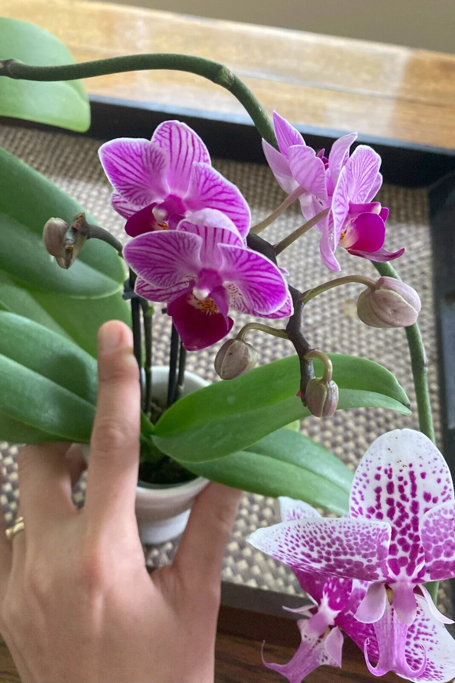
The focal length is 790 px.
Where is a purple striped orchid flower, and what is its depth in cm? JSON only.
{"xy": [205, 277], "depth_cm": 22.4}
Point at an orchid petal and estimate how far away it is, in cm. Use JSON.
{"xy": [328, 546], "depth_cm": 23.5}
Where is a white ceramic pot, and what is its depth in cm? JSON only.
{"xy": [163, 498], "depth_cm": 34.0}
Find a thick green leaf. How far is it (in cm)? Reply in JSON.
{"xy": [265, 405], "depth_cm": 28.7}
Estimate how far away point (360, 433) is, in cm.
43.4
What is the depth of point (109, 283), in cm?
33.4
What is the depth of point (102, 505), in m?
0.293
